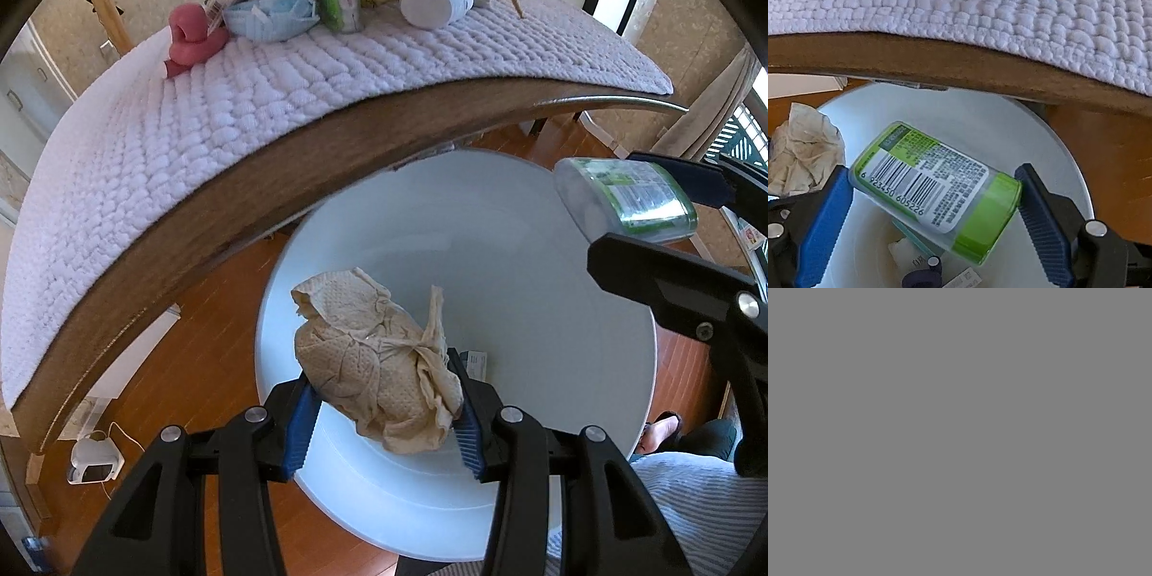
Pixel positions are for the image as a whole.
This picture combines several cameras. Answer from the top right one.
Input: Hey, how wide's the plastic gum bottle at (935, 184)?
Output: 3.4cm
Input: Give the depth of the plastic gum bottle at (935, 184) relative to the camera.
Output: 10.3cm
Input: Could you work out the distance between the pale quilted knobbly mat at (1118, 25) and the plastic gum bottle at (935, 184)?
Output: 15.1cm
